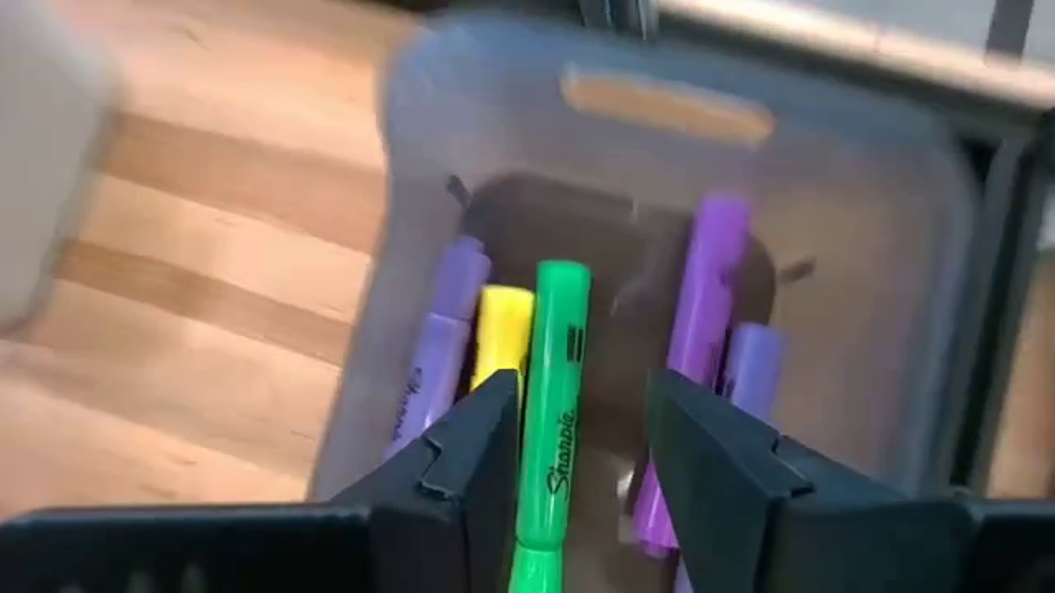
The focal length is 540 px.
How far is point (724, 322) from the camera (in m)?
0.179
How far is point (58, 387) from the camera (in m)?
0.203
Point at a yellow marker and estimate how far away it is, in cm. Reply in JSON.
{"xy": [506, 303], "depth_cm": 17.8}
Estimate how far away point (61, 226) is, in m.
0.206
